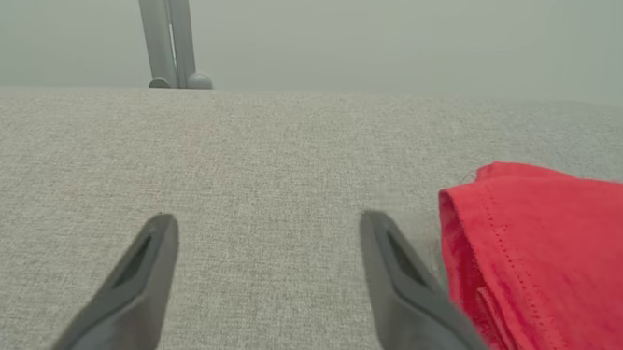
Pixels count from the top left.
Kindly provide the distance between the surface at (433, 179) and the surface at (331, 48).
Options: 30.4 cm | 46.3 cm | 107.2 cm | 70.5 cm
46.3 cm

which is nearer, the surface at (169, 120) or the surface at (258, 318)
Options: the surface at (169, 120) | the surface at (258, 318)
the surface at (258, 318)

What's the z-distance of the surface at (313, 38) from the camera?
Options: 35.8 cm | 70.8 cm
70.8 cm

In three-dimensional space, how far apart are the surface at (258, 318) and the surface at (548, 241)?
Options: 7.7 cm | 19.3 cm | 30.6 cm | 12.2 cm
12.2 cm

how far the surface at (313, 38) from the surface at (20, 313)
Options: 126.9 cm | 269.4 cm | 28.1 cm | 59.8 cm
59.8 cm

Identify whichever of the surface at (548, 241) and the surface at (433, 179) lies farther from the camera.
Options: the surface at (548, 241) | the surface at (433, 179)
the surface at (433, 179)

